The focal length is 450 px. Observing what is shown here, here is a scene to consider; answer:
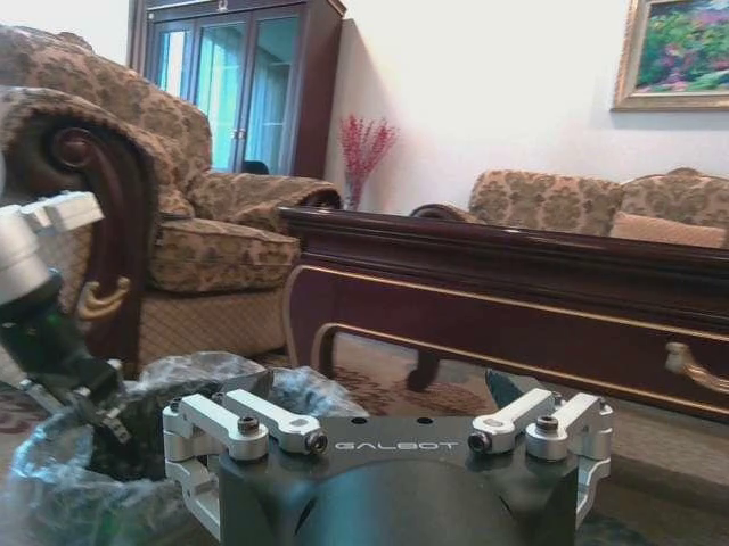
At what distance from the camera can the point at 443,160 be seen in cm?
288.1

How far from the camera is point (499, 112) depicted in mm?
2727

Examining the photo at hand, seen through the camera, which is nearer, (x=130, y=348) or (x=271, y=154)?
(x=130, y=348)

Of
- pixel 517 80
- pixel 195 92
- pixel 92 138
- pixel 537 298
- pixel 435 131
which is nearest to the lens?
pixel 537 298

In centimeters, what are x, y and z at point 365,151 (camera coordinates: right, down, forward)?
(3.5, -83.9, 299.5)

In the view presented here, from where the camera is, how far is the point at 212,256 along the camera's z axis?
1149 millimetres

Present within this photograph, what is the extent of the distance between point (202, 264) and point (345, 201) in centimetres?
200.9

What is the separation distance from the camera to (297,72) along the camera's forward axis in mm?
2886

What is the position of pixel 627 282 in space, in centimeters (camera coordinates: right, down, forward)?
(35.8, 0.8, 59.4)

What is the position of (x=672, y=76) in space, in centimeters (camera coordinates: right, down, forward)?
(165.5, -106.1, 233.8)

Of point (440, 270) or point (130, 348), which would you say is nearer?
point (440, 270)

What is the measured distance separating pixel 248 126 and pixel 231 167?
0.313 meters

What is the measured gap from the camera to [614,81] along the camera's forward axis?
2456mm

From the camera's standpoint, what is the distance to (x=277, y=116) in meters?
3.037

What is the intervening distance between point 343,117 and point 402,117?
0.455 metres

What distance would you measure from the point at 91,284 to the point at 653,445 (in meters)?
1.499

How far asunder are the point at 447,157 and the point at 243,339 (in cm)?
198.2

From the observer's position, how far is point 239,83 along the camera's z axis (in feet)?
10.183

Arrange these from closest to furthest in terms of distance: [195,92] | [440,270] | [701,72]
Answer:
[440,270] → [701,72] → [195,92]

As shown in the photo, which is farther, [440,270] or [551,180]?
[551,180]

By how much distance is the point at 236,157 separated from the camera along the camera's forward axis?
3142mm

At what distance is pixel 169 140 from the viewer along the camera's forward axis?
1720 mm

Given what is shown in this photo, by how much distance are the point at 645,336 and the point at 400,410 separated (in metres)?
0.773
